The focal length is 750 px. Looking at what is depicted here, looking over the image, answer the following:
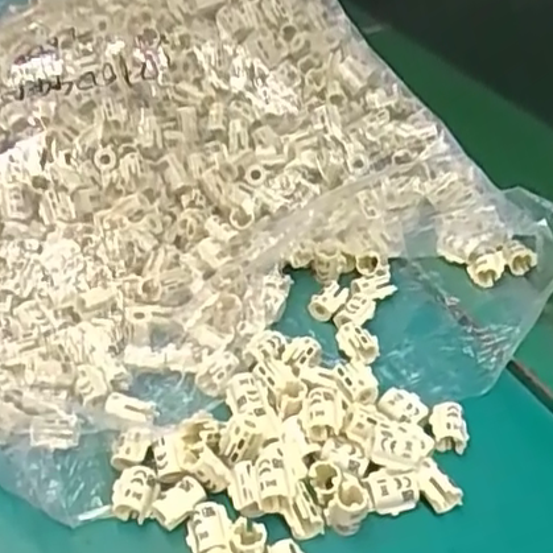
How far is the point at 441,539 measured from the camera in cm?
32.9

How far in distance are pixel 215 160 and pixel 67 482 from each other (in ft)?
0.76

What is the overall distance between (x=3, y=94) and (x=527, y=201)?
0.31 meters

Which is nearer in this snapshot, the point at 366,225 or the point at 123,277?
the point at 123,277

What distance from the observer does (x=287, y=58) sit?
1.722ft

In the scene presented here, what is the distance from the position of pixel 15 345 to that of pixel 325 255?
183 millimetres

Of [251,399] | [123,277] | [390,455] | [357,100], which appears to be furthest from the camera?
[357,100]

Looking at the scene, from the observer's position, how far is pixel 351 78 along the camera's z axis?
51.4cm

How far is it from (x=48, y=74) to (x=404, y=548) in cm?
34.5

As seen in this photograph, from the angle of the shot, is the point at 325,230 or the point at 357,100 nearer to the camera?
the point at 325,230

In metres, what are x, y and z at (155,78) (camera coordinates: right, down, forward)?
(-0.077, -0.124, 0.479)

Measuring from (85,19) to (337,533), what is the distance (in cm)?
38.1

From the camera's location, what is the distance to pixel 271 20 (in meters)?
0.54

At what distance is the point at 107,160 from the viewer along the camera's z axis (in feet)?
1.50

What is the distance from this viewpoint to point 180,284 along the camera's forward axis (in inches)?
16.72

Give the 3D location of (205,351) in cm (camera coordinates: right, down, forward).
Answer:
(-3.7, 3.9, 38.5)

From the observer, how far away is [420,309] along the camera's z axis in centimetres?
43.2

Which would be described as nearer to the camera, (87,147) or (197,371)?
(197,371)

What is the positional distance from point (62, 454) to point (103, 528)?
0.04 meters

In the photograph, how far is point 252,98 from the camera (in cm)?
49.7

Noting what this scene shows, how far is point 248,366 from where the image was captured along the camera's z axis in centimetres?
38.3

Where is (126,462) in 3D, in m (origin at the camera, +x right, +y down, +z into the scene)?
(-0.068, 0.084, 0.335)

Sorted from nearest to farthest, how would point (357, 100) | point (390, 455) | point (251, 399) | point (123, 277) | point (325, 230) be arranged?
point (390, 455), point (251, 399), point (123, 277), point (325, 230), point (357, 100)
